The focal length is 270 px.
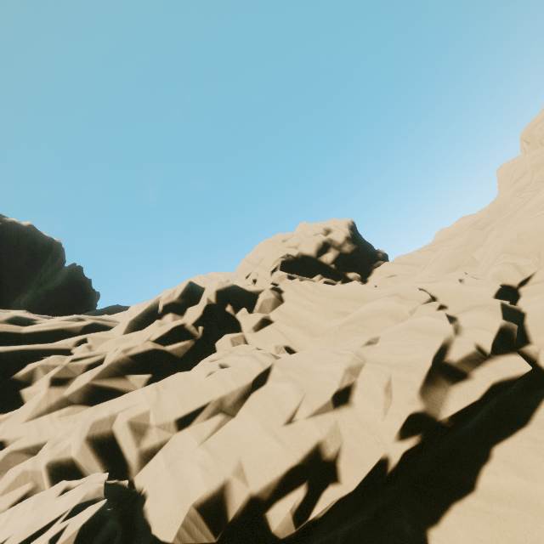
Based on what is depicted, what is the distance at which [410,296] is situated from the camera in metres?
9.98

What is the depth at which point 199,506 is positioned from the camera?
5305 mm

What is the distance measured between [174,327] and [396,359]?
421 inches

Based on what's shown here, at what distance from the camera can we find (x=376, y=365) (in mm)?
7039

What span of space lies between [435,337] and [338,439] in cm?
350

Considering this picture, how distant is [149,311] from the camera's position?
576 inches

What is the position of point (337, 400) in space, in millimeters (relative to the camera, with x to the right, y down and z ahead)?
(1618, 3162, 6680)

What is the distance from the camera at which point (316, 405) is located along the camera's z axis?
6707mm

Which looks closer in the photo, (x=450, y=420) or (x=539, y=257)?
(x=450, y=420)

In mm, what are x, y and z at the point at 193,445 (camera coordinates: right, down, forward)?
(-2031, 4491, 7027)

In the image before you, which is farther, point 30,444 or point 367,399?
point 30,444

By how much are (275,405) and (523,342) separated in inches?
263

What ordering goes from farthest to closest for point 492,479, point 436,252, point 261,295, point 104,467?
point 436,252 > point 261,295 > point 104,467 > point 492,479

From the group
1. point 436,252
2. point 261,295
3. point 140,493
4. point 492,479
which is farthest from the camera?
point 436,252

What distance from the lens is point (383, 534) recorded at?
6.18m

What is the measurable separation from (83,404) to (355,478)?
10570 mm

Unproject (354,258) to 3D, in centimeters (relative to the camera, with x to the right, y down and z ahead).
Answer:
(701, -111, 2302)

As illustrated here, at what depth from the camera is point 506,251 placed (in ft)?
32.0

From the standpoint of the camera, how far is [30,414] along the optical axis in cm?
1011

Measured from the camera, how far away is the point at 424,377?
6.11 m

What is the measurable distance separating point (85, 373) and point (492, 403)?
46.1ft

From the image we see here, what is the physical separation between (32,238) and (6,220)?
3.75 m

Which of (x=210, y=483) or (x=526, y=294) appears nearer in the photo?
(x=210, y=483)
